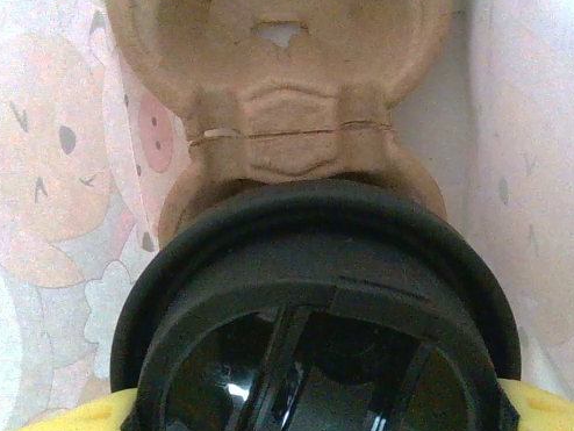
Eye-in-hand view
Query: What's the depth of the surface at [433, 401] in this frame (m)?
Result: approximately 0.078 meters
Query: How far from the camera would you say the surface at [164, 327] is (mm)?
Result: approximately 79 millimeters
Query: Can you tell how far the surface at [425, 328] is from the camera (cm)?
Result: approximately 7.3 centimeters
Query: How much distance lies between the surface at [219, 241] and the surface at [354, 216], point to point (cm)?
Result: approximately 2.7 centimeters
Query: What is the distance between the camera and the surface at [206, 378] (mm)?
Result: approximately 80 millimeters
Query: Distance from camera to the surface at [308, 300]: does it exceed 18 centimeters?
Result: no
